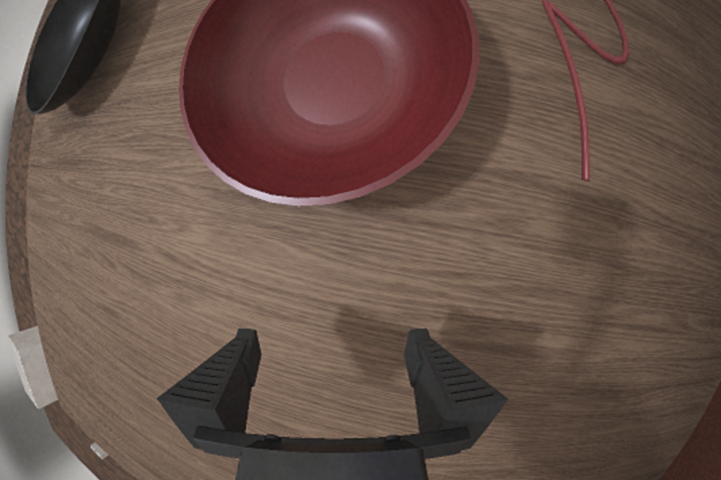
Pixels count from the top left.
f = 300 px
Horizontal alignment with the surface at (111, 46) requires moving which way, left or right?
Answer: left
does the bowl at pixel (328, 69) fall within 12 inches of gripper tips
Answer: yes
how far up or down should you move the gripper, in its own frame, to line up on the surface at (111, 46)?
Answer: 6.9 inches up
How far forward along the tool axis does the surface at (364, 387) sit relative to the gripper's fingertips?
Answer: 0.8 inches
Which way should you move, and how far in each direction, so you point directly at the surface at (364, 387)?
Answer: 0.8 inches right, then 2.4 inches down
